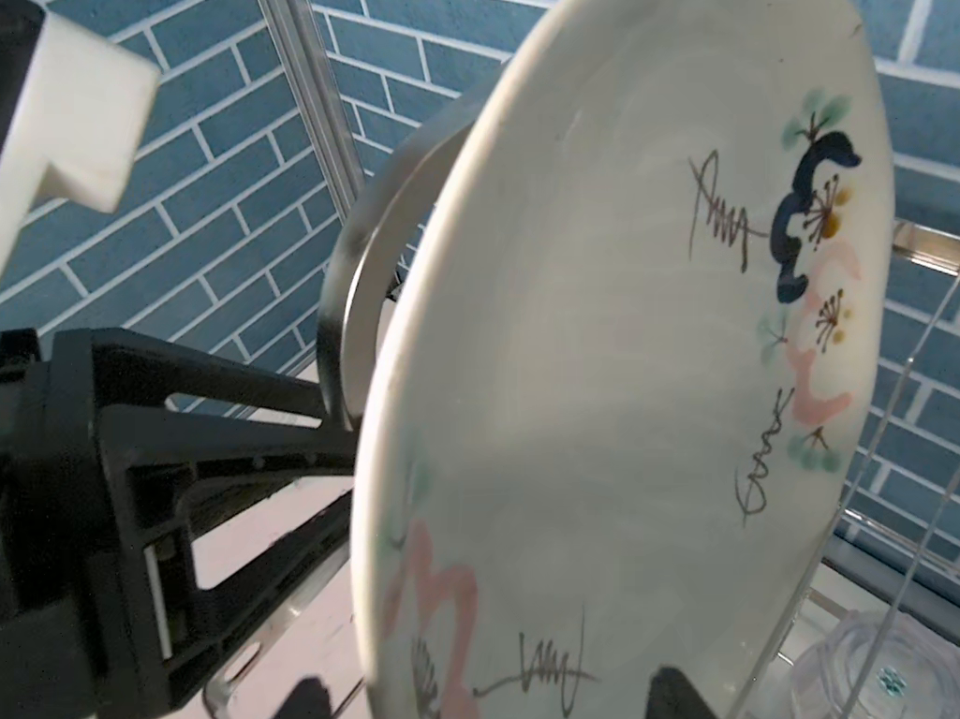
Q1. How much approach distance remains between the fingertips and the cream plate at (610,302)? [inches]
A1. Still 2.4 inches.

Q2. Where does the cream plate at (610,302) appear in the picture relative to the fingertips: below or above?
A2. In the picture, the cream plate at (610,302) is above the fingertips.

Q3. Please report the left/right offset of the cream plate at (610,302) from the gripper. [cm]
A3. Probably 2.9 centimetres right.

